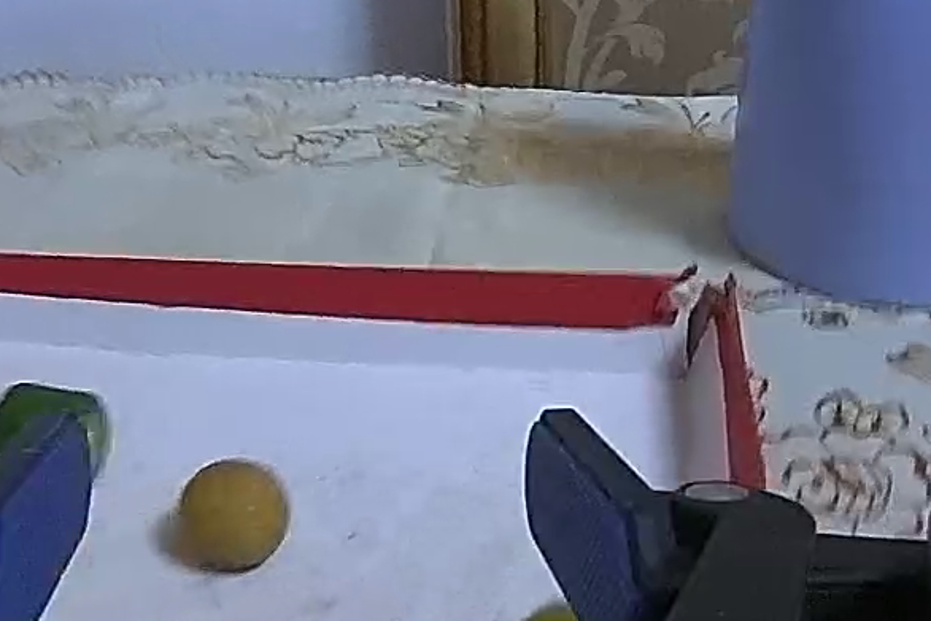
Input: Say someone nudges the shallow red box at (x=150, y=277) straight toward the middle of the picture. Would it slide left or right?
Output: Right
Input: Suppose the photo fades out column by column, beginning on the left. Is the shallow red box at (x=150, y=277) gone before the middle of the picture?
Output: Yes
